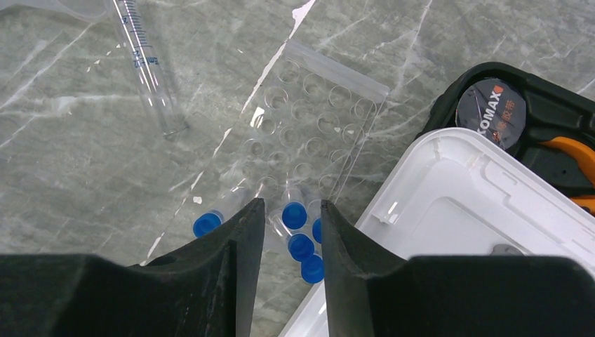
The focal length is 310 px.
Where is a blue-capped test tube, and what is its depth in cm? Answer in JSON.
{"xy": [230, 203], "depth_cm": 23.8}
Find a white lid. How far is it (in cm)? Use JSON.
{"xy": [462, 201], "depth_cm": 20.1}
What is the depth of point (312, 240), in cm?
16.1
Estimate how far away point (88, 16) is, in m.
0.22
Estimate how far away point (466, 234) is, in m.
0.21
